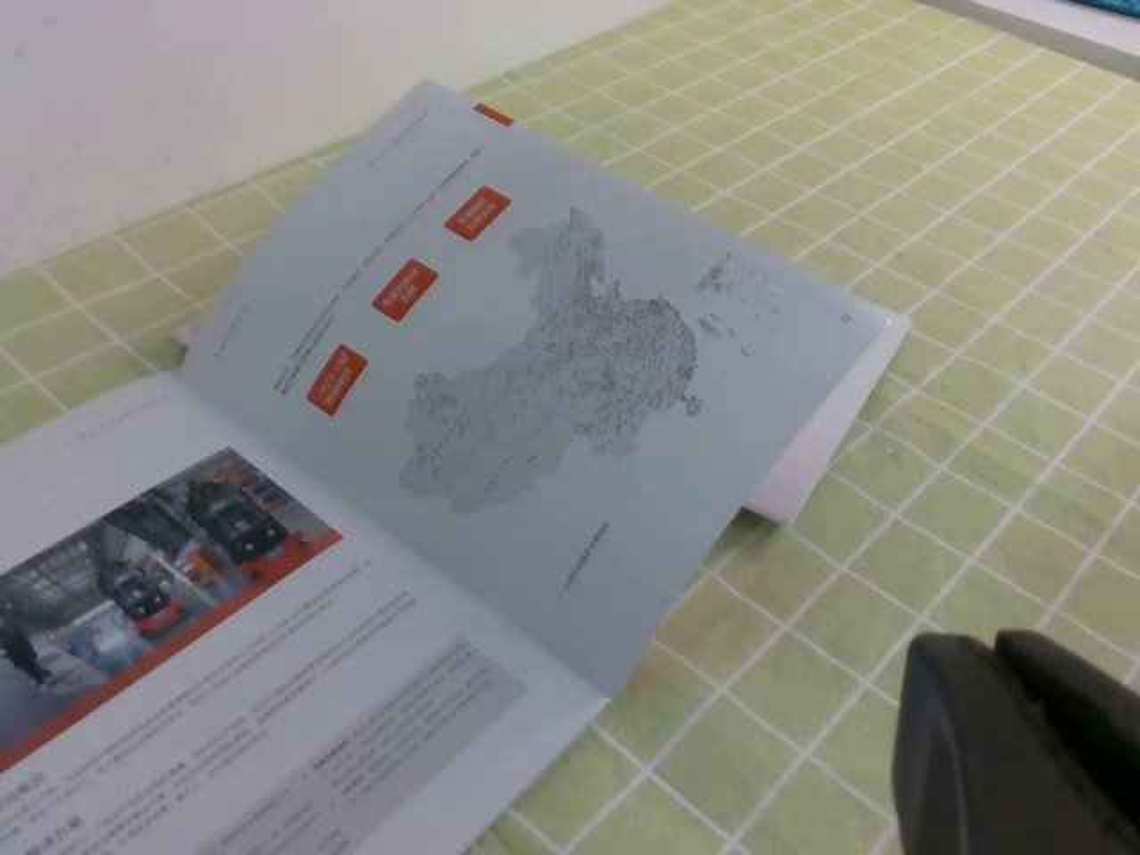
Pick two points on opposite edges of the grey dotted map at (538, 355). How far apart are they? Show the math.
Physical span ≈ 12.9 cm
Edge pixels: (410, 408), (669, 302)
Apparent span = √((669 - 410)² + (408 - 302)²) = 280 px
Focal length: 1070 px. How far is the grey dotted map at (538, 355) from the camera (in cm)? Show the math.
Distance = focal length · physical span / apparent span = 1070 · 12.9 / 280 = 49.3 cm
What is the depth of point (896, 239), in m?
0.71
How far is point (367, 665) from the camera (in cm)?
43.1
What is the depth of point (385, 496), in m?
0.49
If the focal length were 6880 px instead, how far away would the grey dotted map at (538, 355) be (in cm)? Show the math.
Distance = focal length · physical span / apparent span = 6880 · 12.9 / 280 = 317.0 cm
